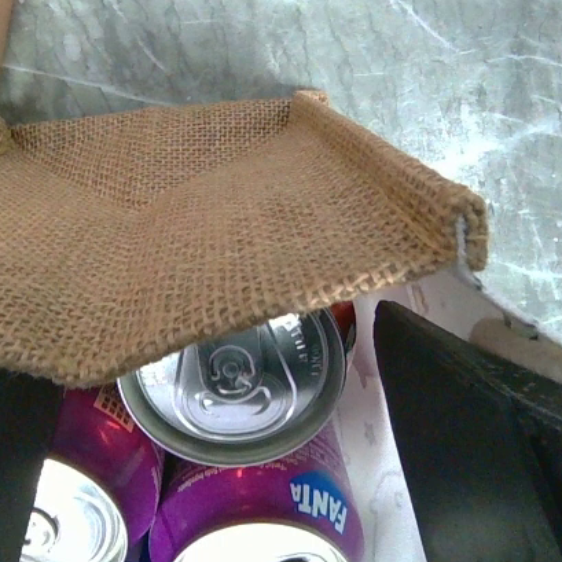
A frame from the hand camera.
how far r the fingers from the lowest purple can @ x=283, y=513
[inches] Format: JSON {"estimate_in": 2.2}
